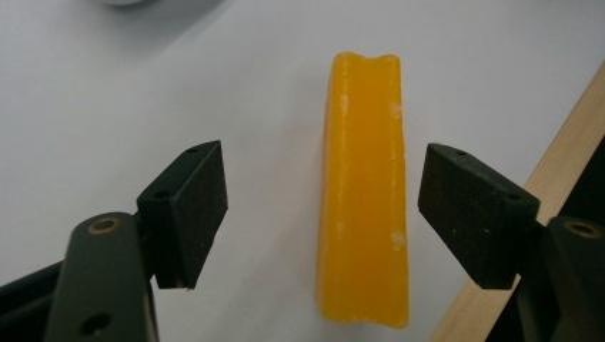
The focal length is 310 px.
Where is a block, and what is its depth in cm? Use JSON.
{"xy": [364, 193], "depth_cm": 12.0}
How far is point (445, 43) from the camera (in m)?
0.219
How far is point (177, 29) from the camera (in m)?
0.219
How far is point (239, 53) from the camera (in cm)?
21.3
